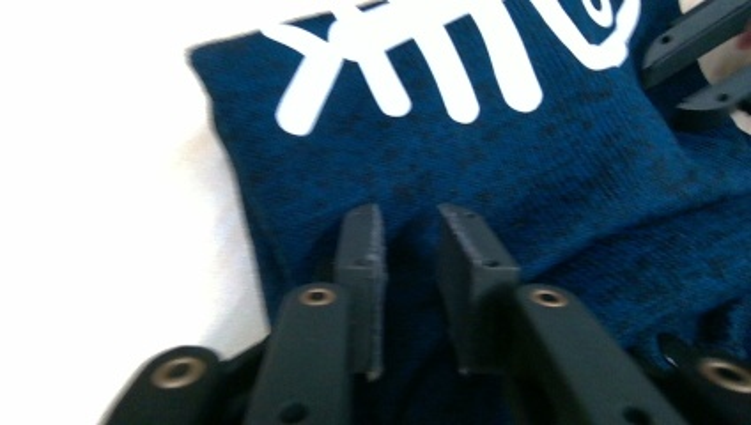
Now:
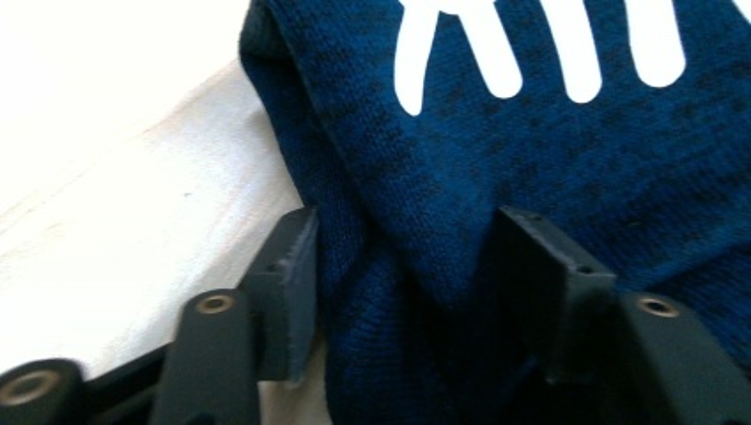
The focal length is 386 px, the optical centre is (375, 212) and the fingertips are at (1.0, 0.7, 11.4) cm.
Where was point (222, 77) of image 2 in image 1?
[198, 137]
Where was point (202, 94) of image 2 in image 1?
[185, 152]
